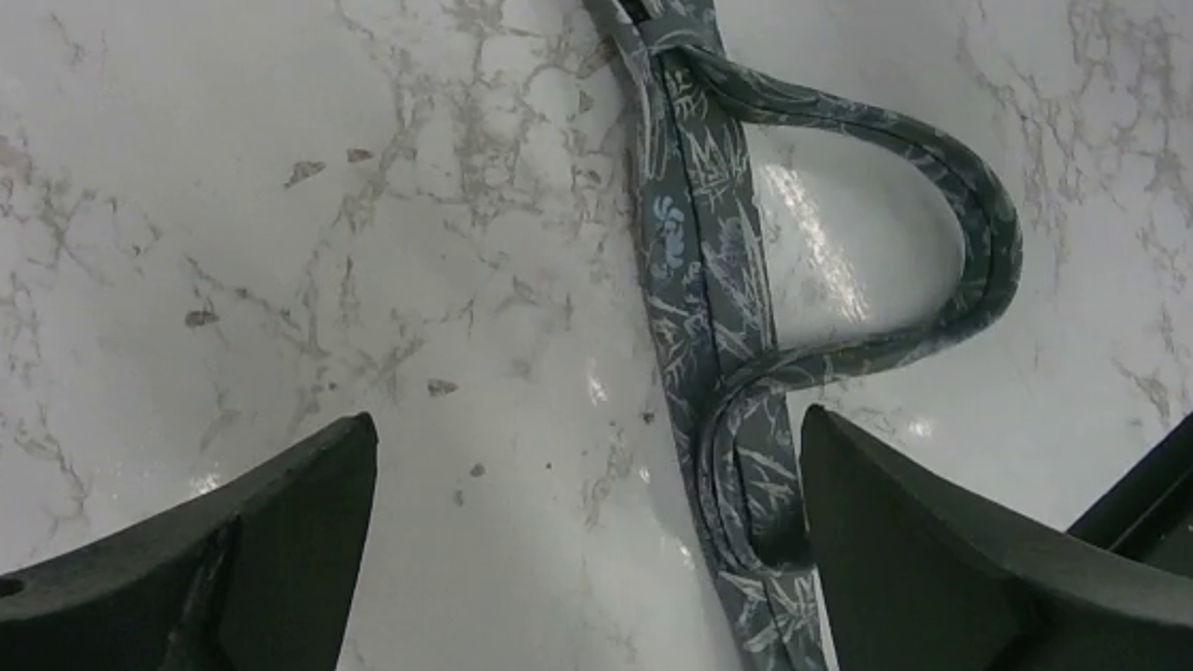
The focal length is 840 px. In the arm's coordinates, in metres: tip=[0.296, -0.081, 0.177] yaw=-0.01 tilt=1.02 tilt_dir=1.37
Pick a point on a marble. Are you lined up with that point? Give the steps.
Marble: at (267, 111)
Going straight down, the gripper lands at: (457, 427)
Gap right in the image: about -0.070 m
Gap up in the image: about 0.112 m
Image right, in the arm's axes = (cos(yaw), sin(yaw)) = (cos(-0.01), sin(-0.01)) = (1.000, -0.010)
Image up, in the arm's axes = (-sin(yaw), cos(yaw)) = (0.010, 1.000)
Move = gap right * image right + gap up * image up = -0.070 * (1.000, -0.010) + 0.112 * (0.010, 1.000) = (-0.069, 0.113) m
Goal = tip + move = (0.296, -0.081) + (-0.069, 0.113) = (0.227, 0.032) m
Length of the move = sqrt((-0.069)^2 + 0.113^2) = 0.132 m
Lined up (within 0.02 m)? 0.132 >= 0.02, so no
